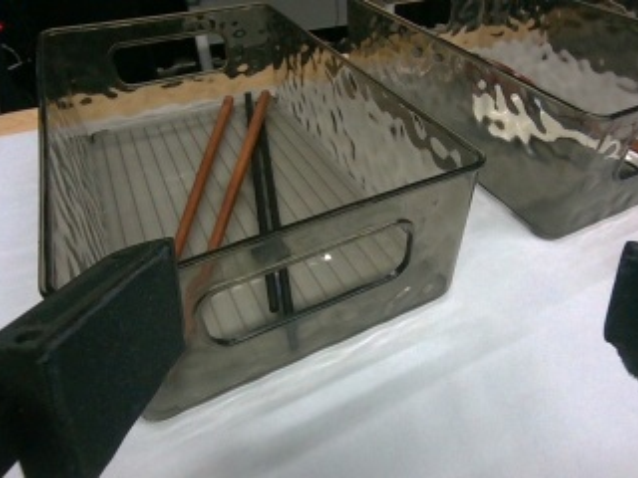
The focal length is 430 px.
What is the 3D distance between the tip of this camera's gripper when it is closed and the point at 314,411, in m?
0.089

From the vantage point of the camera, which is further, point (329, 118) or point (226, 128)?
point (226, 128)

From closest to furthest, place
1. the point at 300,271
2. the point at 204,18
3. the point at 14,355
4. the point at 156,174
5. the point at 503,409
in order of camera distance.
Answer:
the point at 14,355, the point at 503,409, the point at 300,271, the point at 156,174, the point at 204,18

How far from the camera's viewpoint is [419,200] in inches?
6.22

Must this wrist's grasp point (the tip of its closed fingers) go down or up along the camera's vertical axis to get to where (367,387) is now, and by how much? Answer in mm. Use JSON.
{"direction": "down", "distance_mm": 54}

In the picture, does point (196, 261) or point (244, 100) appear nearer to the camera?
point (196, 261)

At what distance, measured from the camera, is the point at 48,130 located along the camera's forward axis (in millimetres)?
198

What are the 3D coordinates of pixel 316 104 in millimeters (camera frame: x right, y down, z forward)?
(-1, -94, 303)

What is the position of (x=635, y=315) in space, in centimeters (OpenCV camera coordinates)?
(5.6, 1.4, 7.2)

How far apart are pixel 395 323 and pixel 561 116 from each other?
0.421ft

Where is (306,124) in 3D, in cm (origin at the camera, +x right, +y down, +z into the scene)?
(-0.9, -8.7, 33.1)

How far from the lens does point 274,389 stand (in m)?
0.182

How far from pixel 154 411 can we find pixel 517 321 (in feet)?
0.529

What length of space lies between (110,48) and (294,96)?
5.18 inches

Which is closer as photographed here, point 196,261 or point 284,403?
point 196,261

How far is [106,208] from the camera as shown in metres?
0.276

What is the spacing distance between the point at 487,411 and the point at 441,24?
381 mm

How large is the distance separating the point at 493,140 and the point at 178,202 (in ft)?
0.643

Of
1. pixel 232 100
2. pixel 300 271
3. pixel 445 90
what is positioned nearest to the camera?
pixel 300 271

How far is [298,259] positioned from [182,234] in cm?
11.6

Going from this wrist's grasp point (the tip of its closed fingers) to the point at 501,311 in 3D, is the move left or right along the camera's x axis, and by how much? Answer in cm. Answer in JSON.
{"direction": "right", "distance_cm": 7.0}

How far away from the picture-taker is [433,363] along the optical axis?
0.609 feet

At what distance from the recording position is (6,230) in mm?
268

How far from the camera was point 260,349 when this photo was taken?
17.3cm

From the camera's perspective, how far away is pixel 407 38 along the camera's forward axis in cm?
29.6

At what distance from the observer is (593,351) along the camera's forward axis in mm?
184

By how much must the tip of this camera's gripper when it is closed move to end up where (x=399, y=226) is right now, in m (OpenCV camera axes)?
(0.012, -0.013, 0.050)
